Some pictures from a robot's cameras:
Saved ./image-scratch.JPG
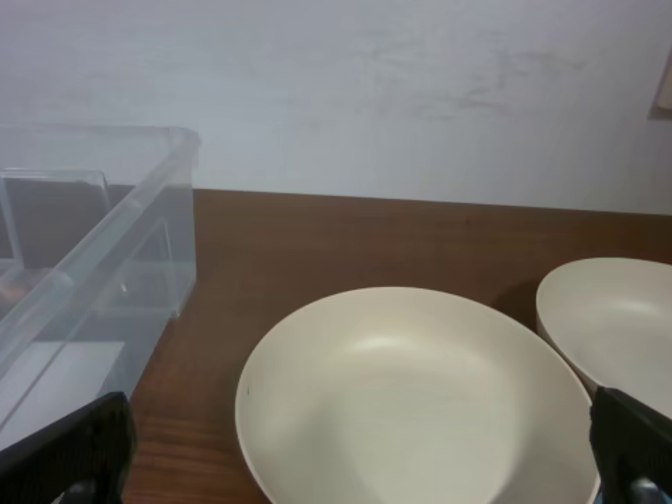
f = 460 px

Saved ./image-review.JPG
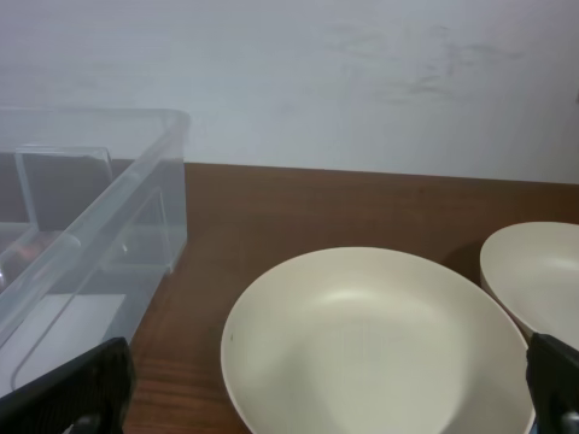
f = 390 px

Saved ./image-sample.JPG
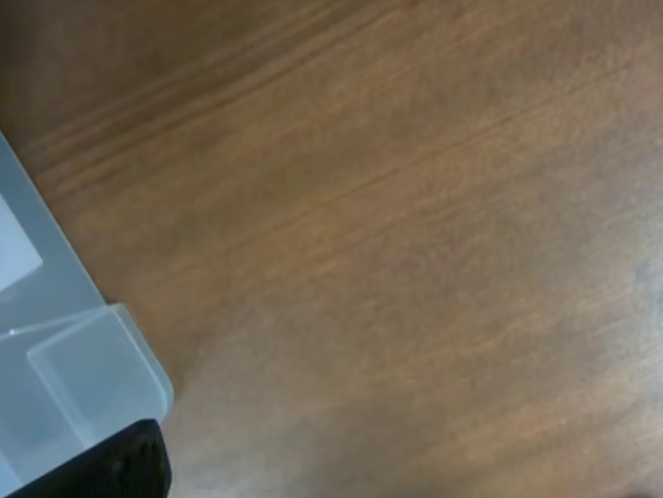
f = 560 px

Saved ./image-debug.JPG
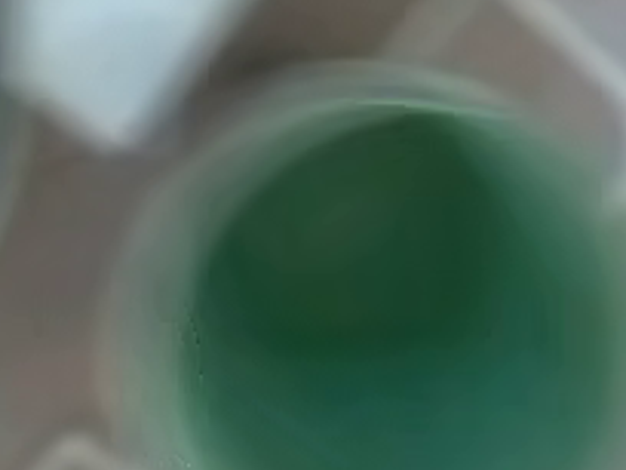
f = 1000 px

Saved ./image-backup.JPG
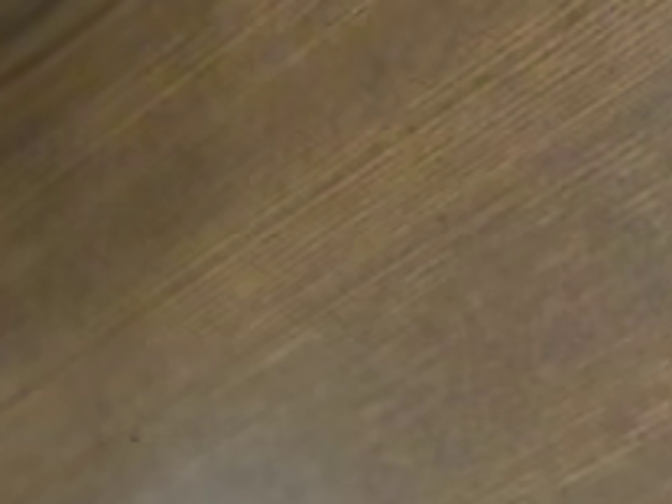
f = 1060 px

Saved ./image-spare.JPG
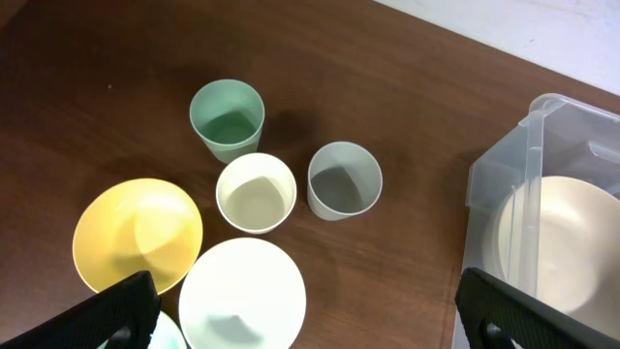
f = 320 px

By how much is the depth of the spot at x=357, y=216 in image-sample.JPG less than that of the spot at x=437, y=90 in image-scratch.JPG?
24.0cm
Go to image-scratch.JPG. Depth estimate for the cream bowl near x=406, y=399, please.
About 31.5cm
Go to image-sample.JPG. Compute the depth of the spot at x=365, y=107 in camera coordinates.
About 29.7cm
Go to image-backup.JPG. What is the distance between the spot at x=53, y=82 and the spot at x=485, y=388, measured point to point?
About 14.6cm
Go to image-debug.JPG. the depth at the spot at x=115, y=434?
About 29.0cm
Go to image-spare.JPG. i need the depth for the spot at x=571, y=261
About 39.6cm
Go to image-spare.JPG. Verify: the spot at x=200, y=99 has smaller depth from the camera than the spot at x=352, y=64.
Yes
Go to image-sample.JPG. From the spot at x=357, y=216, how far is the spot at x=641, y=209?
About 15.1cm
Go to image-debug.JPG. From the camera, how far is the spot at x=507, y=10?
About 26.2cm
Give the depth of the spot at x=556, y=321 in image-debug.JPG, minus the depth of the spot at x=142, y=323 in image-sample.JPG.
-16.9cm
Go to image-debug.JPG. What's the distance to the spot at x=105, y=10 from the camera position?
About 24.9cm
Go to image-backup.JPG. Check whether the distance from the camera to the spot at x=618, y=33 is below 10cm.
No
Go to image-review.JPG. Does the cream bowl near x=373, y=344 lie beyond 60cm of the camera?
No
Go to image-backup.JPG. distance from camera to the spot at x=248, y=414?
About 32.0cm
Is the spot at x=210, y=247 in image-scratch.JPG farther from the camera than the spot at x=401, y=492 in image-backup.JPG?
Yes
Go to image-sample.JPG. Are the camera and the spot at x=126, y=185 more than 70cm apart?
No
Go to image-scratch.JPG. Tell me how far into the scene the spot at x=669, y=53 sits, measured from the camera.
About 50.0cm
